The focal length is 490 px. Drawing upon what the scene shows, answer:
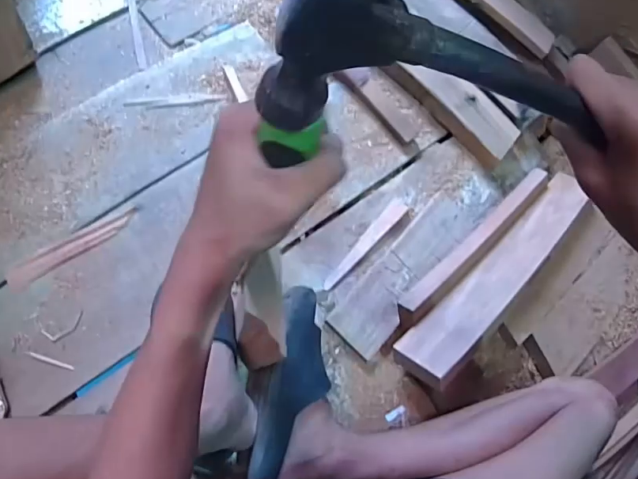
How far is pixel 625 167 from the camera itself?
0.633 feet

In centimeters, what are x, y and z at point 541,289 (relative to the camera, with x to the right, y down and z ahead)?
(36.6, 8.0, 73.9)

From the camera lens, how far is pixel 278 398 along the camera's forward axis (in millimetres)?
537

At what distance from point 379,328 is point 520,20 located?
0.64 m

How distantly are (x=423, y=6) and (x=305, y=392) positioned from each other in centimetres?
69.3

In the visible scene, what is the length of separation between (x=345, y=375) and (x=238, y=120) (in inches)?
19.76

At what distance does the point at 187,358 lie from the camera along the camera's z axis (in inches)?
10.78

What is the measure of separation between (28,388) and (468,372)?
0.62 meters

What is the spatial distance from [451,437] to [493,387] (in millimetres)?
206

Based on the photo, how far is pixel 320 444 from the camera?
1.800 feet

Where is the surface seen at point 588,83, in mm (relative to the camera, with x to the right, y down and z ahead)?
(121, -69, 185)

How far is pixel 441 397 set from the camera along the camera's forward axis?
2.146ft

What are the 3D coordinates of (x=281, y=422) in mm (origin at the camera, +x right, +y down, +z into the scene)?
(-42, 212, 536)

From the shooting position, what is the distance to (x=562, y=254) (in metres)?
0.76

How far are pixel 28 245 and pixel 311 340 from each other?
41.1cm

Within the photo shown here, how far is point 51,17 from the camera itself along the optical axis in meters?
0.68

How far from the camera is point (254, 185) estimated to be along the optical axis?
0.25 metres

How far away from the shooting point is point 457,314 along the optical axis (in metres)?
0.66
